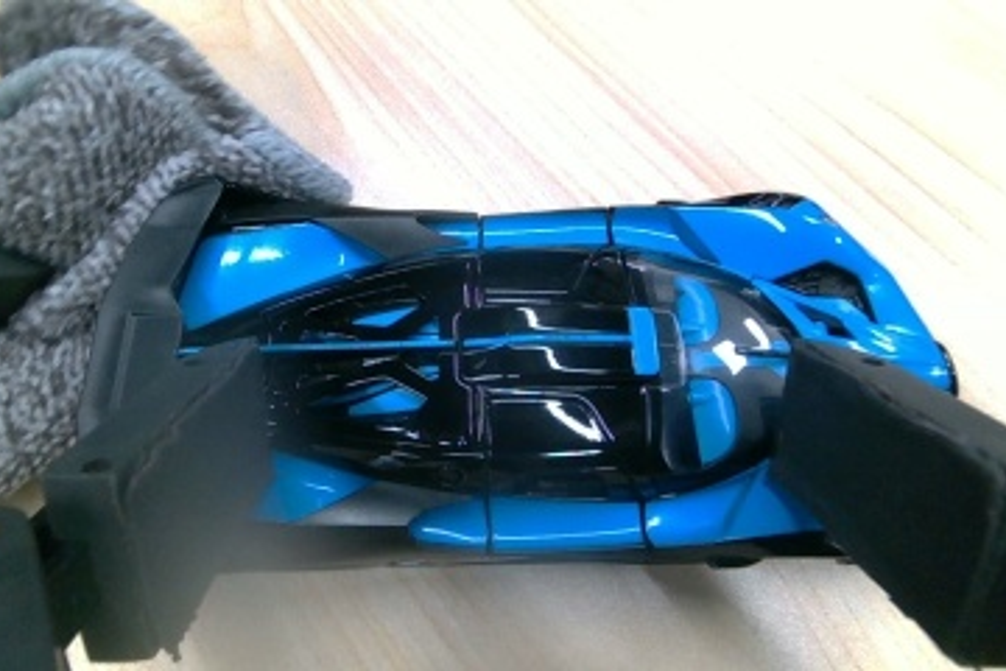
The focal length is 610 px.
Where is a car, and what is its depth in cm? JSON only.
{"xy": [526, 362], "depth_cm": 9.4}
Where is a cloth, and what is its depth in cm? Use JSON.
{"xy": [110, 118], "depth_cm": 10.5}
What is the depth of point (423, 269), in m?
0.106
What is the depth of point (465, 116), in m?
0.157
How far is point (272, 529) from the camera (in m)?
0.090
